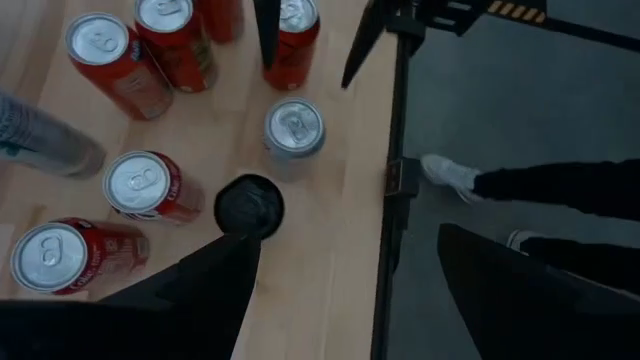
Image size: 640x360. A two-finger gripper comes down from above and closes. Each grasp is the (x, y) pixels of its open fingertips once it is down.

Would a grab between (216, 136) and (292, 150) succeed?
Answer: No

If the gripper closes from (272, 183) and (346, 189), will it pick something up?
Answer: No

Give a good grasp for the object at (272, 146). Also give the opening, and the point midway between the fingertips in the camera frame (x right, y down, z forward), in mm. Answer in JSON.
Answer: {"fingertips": [[255, 129], [332, 144]], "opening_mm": 81, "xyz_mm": [-29, -48, 335]}

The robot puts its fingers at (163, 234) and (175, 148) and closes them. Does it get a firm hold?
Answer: Yes

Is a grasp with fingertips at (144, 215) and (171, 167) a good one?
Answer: No

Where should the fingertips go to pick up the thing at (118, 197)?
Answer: [[129, 230], [175, 150]]

